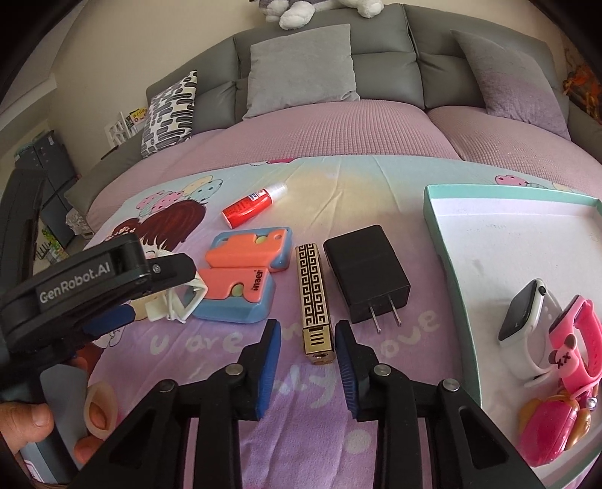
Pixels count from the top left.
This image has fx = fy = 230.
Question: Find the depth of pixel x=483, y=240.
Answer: Looks like 14.5 cm.

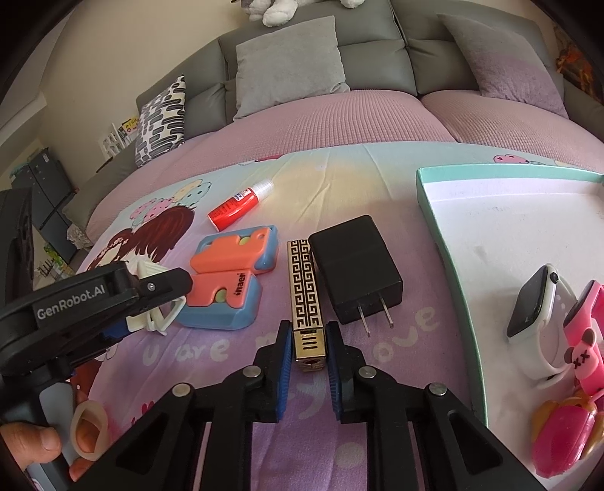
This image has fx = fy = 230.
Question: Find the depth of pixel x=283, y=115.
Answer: Looks like 49.1 cm.

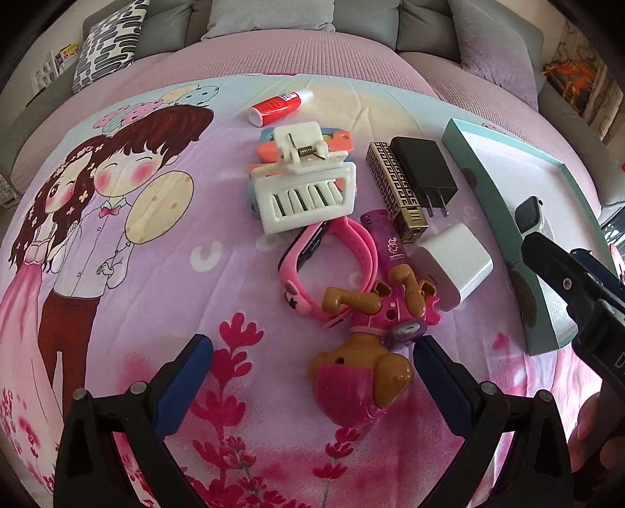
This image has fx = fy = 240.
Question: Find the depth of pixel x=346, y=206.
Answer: Looks like 12.4 cm.

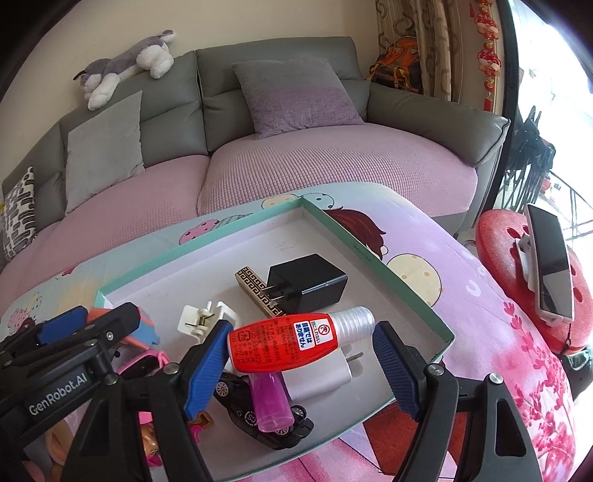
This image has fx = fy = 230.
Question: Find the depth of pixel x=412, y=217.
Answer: Looks like 27.9 cm.

